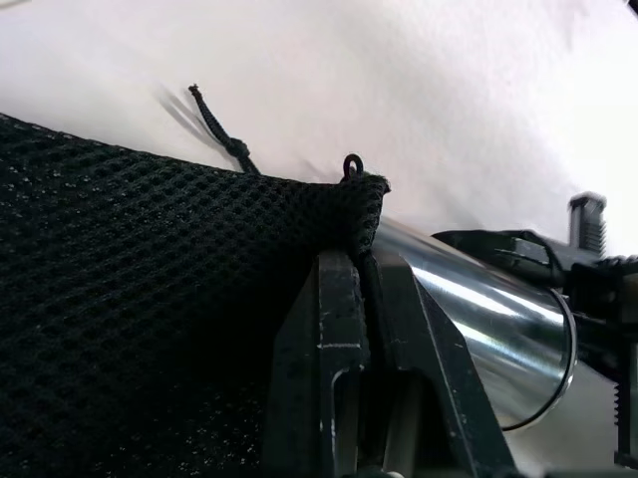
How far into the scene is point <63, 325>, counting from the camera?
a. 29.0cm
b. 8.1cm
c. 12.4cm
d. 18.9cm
b
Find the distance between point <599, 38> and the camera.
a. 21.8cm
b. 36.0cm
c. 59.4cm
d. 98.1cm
b
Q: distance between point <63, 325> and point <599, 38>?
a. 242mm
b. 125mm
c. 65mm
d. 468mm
d
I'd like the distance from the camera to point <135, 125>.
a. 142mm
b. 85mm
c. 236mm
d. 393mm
a
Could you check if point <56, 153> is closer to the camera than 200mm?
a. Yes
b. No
a
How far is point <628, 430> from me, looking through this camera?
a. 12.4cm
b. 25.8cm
a
